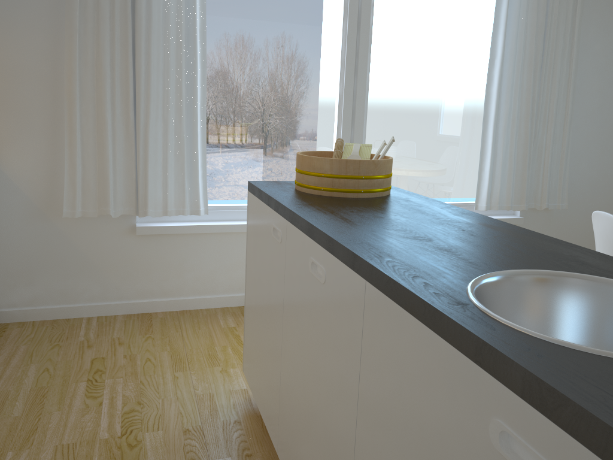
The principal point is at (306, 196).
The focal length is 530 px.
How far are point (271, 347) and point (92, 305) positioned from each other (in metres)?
1.68

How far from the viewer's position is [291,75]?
334 cm

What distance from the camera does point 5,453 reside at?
6.18ft

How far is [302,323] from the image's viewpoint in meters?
1.52

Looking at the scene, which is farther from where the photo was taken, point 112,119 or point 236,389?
point 112,119

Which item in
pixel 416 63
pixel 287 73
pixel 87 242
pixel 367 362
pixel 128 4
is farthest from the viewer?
pixel 416 63

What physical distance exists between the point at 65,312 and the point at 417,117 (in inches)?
100

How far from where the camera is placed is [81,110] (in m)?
2.86

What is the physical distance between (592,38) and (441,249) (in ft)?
11.4

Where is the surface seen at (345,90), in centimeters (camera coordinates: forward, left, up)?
(343, -25, 69)

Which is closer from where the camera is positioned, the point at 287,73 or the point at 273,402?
the point at 273,402

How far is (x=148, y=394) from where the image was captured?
2.31 meters

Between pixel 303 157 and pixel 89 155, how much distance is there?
4.92 feet

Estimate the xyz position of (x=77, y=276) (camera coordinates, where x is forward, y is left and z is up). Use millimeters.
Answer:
(3054, 1320, -460)

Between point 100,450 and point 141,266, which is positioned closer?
point 100,450

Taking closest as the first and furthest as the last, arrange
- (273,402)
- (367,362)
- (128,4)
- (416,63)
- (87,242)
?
(367,362)
(273,402)
(128,4)
(87,242)
(416,63)

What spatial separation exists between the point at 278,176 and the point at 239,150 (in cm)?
31

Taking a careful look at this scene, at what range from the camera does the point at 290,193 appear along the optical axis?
193 centimetres

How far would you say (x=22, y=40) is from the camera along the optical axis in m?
2.77

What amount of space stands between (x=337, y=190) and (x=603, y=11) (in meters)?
3.16

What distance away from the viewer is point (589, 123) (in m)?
4.02

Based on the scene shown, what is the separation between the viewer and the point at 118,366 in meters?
2.54

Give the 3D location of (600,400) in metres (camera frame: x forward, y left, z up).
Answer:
(0.59, -0.33, -0.23)
